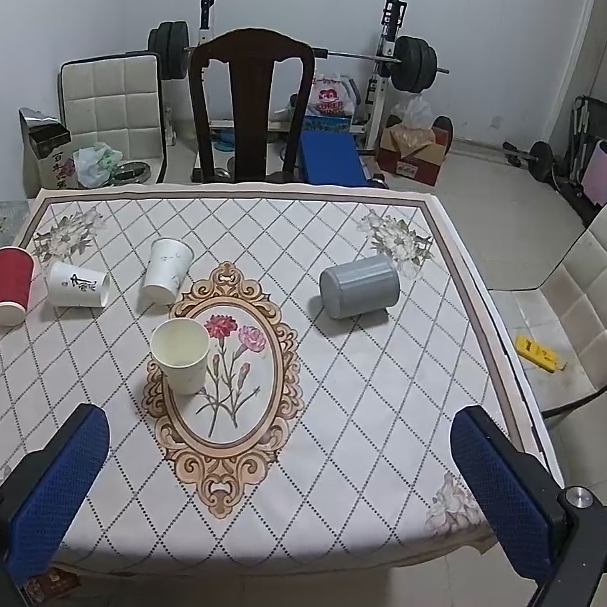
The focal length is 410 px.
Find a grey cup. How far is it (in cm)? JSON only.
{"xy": [359, 286], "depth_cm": 57.5}
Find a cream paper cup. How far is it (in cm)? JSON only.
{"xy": [180, 356], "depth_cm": 47.0}
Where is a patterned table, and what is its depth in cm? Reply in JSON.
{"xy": [349, 438], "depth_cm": 49.1}
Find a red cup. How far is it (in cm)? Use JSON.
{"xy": [10, 284], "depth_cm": 54.1}
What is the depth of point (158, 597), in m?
0.81
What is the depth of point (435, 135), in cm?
212.9
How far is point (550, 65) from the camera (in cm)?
211.7
